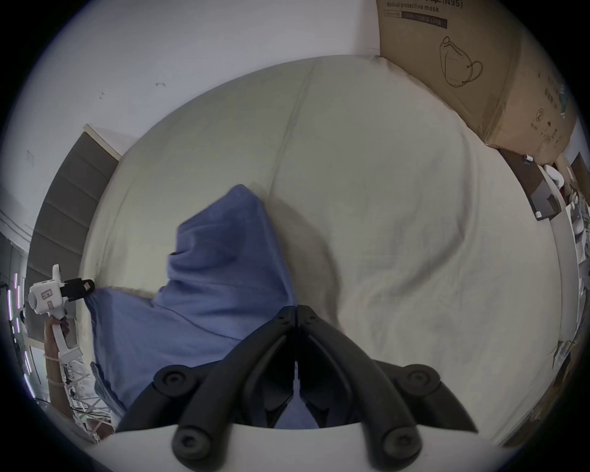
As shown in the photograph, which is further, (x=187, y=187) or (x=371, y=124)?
(x=187, y=187)

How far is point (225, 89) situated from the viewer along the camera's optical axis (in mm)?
437

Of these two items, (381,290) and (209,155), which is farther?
(209,155)

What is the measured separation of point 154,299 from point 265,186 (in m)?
0.226

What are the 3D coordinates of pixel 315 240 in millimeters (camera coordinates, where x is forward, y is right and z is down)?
(168, 20, 4)

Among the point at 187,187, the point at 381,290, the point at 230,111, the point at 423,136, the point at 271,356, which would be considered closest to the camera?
the point at 271,356

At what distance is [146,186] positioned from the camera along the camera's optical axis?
1.008 feet

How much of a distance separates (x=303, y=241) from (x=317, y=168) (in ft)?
0.308

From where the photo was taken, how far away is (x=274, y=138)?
23.9 cm

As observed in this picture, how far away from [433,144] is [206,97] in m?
0.706

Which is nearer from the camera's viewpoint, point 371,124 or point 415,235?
point 415,235

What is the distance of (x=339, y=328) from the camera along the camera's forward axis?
135 mm

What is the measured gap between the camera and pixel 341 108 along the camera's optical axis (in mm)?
241

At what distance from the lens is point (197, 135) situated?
322 millimetres

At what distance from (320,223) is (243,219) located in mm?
84

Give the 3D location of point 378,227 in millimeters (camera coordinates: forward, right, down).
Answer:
(158, 82, -8)

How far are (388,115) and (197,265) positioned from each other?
356mm

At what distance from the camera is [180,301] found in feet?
0.566

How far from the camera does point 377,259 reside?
14.8cm

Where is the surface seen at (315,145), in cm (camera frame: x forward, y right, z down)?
(21.5, 2.8, -12.3)

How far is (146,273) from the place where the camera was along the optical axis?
0.691ft

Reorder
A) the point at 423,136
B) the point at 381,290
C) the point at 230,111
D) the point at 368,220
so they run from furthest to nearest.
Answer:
the point at 230,111
the point at 423,136
the point at 368,220
the point at 381,290
